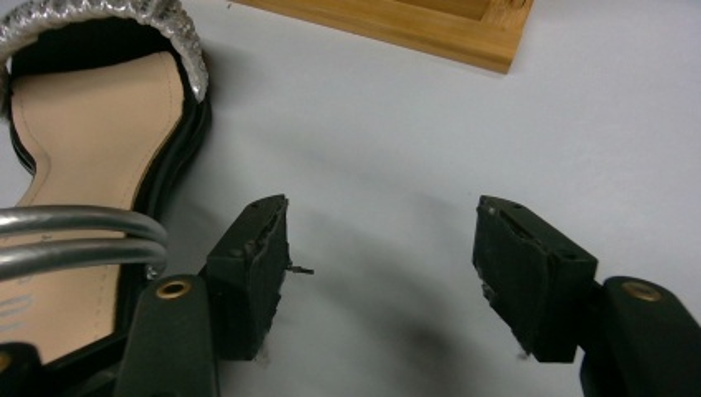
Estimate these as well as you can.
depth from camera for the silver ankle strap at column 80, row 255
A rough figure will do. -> Somewhere near 3 in.
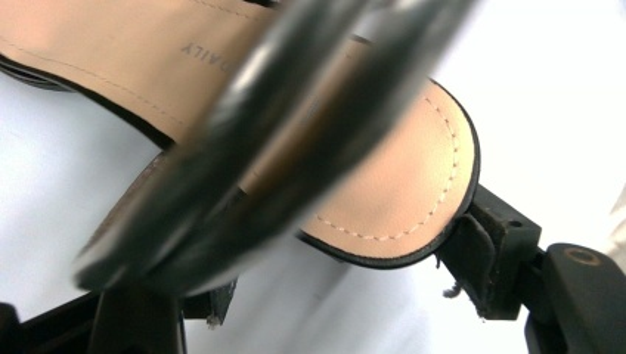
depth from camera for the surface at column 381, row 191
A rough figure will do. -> Somewhere near 3 in.
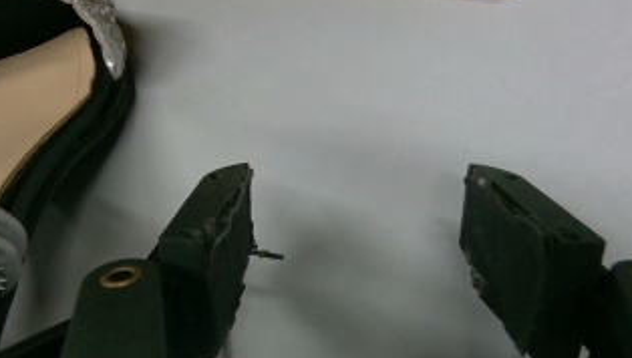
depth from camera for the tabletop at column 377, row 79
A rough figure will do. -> Somewhere near 6 in.
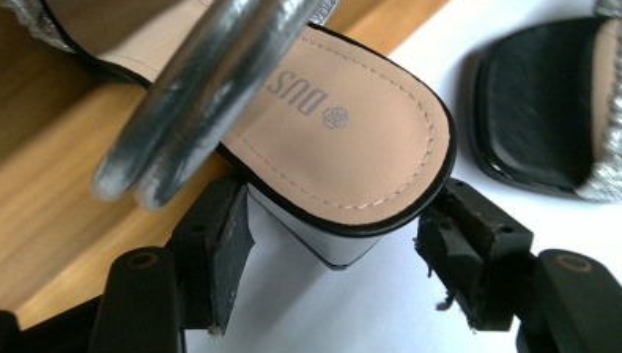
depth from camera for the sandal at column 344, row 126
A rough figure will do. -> Somewhere near 3 in.
